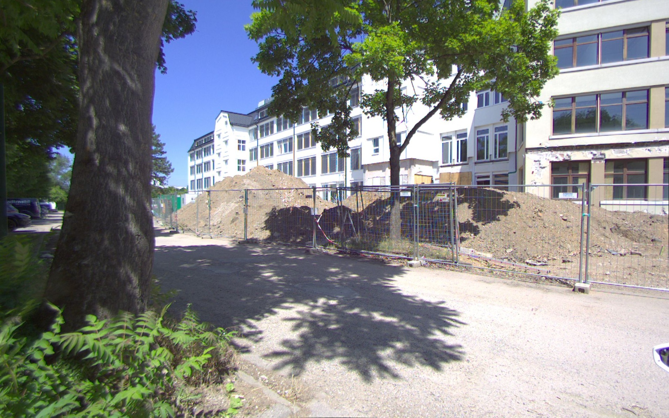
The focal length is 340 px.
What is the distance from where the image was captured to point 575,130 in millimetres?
22742

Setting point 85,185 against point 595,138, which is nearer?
point 85,185

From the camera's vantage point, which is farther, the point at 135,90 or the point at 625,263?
the point at 625,263

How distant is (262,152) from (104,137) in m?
65.0

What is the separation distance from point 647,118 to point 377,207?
19.3 m

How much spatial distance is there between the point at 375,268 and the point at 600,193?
21795 mm

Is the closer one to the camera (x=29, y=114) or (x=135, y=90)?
(x=135, y=90)

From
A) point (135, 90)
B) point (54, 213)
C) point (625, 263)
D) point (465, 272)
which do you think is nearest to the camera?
point (54, 213)

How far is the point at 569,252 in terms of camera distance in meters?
10.9

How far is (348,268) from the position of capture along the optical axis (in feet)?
26.7

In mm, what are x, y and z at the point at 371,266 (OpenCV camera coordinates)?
(838, 1286, 8327)

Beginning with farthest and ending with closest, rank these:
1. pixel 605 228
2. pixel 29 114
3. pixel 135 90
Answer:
pixel 605 228 → pixel 29 114 → pixel 135 90

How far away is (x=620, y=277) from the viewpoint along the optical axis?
24.7ft

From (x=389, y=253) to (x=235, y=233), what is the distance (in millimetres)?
8548

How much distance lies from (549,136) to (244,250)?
869 inches

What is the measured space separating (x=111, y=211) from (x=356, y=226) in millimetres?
10176

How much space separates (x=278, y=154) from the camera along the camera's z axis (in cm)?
6042

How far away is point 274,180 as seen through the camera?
24.3 m

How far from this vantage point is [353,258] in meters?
9.40

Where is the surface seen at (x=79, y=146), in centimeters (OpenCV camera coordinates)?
(-165, -40, 220)

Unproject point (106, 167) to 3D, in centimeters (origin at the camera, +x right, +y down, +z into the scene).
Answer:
(-150, -27, 224)

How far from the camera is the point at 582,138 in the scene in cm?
2241

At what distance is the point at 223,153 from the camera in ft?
230
